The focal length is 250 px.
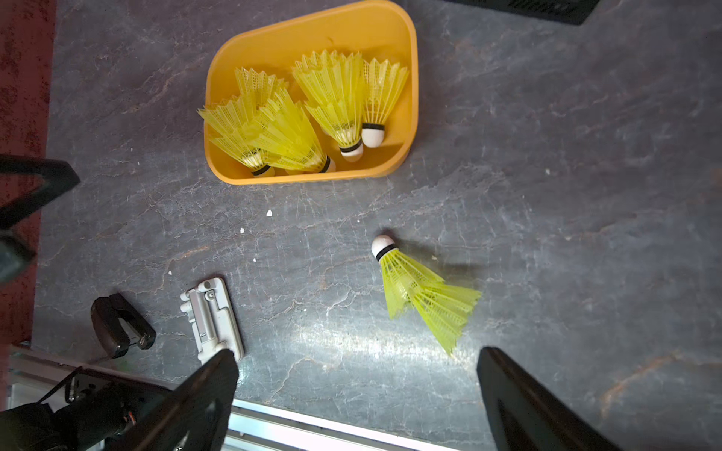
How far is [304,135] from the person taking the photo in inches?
10.12

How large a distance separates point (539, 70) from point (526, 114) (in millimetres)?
44

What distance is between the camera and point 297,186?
1.105ft

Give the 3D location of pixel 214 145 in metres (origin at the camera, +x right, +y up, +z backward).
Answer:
(-0.168, 0.083, -0.301)

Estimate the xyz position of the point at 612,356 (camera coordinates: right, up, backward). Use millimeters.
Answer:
(239, -118, -236)

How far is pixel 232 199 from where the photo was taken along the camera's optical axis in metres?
0.365

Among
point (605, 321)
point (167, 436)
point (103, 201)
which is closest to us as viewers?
point (167, 436)

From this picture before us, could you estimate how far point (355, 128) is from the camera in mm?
272

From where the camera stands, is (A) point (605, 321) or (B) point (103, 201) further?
(B) point (103, 201)

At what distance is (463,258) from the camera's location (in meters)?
0.276

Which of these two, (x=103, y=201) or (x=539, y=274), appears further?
(x=103, y=201)

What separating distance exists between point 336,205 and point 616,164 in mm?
286

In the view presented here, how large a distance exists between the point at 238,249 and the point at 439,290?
0.272 m

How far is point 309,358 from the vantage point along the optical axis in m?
0.320

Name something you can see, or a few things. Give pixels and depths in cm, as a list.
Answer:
- table [585, 156]: 24.9 cm

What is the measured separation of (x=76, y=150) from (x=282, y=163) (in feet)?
1.619

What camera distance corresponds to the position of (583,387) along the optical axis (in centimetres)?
24.1

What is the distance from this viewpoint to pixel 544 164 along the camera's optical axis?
259 mm
